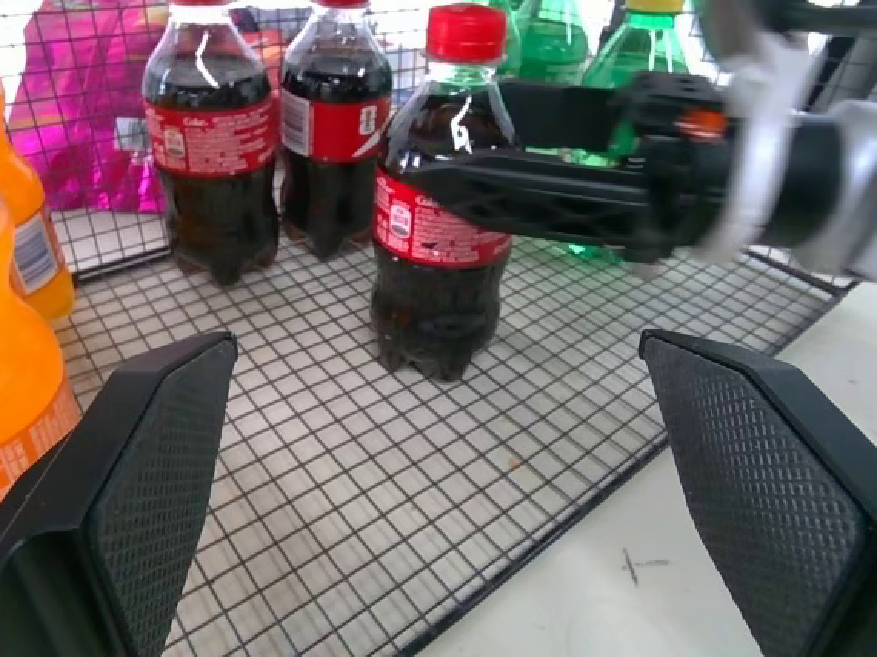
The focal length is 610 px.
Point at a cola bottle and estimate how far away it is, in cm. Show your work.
Pixel: (440, 265)
Endpoints: (431, 373), (458, 4)
Size in pixels = √((458 − 431)² + (373 − 4)²) = 370 px
Physical size ≈ 16.1 cm
Depth = focal length × physical size ÷ size in pixels = 610 × 16.1 ÷ 370 = 26.5 cm
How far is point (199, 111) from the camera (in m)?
0.281
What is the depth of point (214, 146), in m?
0.291
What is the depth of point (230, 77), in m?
0.283
